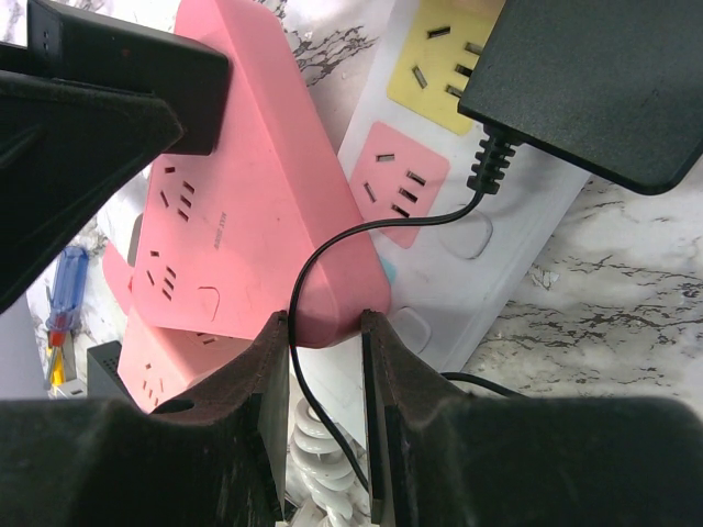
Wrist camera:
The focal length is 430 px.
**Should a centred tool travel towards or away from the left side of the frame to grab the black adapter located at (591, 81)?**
away from

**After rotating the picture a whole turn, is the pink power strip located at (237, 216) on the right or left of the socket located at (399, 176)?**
left

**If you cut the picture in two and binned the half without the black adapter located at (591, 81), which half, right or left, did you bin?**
left

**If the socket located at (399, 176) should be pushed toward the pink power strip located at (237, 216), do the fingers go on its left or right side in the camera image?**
right

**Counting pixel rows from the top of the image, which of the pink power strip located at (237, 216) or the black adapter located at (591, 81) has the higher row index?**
the pink power strip

